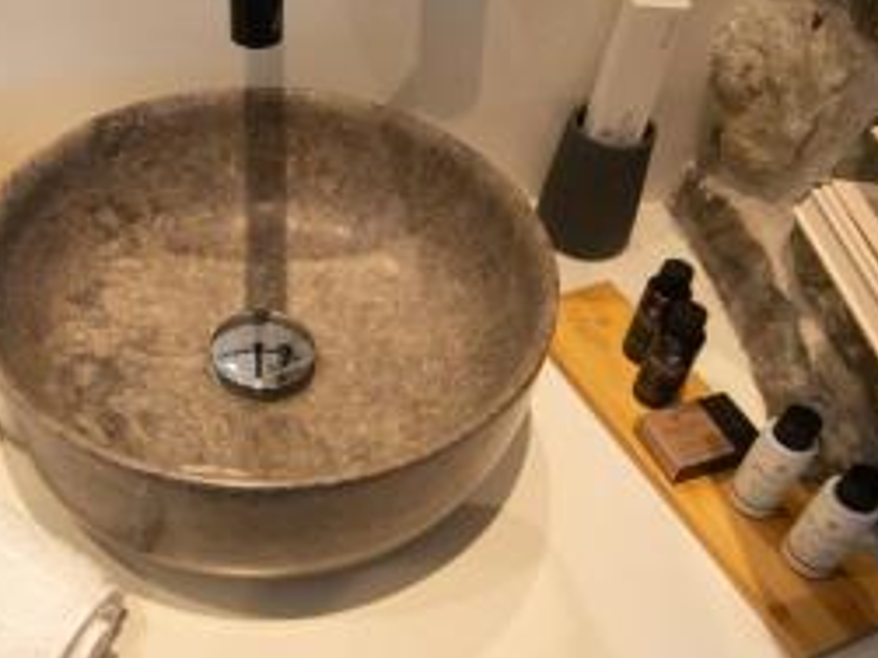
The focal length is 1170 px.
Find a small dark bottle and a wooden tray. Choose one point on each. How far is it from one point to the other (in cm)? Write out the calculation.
Small dark bottle: pixel (669, 355), depth ≈ 66.9 cm
Wooden tray: pixel (711, 502), depth ≈ 63.8 cm
Offset in the image plane ≈ 7.9 cm
Depth offset = 66.9 − 63.8 = 3.1 cm
Total distance = √(offset in the image plane² + depth offset²) = √(7.9² + 3.1²) = 8.5 cm
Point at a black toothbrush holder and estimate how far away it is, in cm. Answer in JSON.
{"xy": [592, 190], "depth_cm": 75.3}
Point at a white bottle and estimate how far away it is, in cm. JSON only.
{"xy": [837, 523], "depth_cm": 57.9}
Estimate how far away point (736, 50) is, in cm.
73.4
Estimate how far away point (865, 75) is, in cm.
65.1
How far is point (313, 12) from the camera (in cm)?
72.4
